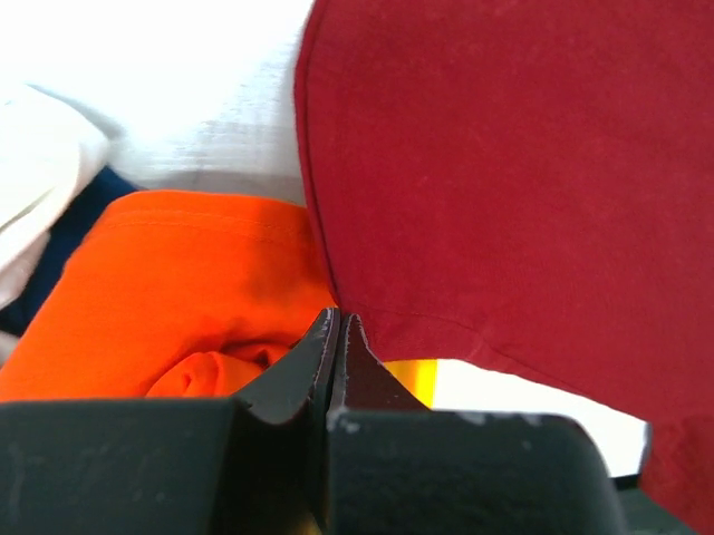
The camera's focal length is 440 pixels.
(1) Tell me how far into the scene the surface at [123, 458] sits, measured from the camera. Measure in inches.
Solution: 1.2 inches.
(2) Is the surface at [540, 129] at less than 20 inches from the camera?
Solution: Yes.
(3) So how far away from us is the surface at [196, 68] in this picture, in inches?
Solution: 7.8 inches.
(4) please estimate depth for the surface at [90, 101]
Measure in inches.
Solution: 7.6 inches.
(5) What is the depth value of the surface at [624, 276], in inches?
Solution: 11.2 inches.
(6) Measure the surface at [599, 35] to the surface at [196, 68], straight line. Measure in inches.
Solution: 8.1 inches.
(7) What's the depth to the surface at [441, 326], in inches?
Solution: 10.5 inches.
